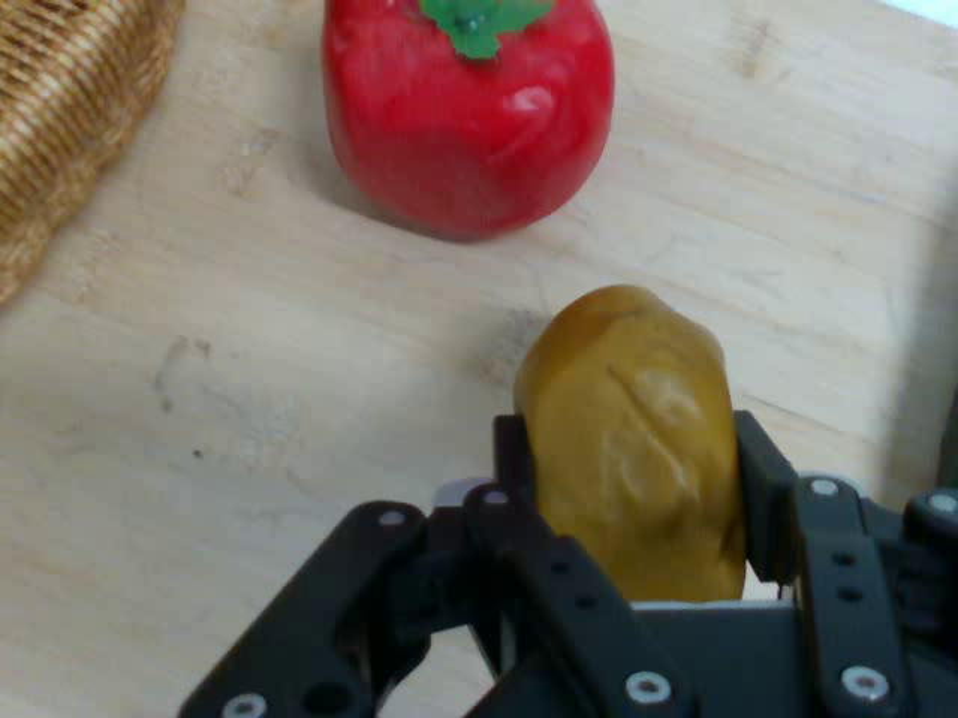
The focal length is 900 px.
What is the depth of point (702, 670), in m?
0.106
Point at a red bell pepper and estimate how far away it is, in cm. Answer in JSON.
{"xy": [469, 112], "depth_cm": 21.2}
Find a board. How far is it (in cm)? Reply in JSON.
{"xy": [270, 389], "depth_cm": 24.4}
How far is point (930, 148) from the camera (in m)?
0.272
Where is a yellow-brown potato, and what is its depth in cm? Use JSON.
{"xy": [636, 434], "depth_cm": 16.9}
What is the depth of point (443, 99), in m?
0.211
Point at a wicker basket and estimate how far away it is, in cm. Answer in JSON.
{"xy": [60, 105], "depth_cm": 22.7}
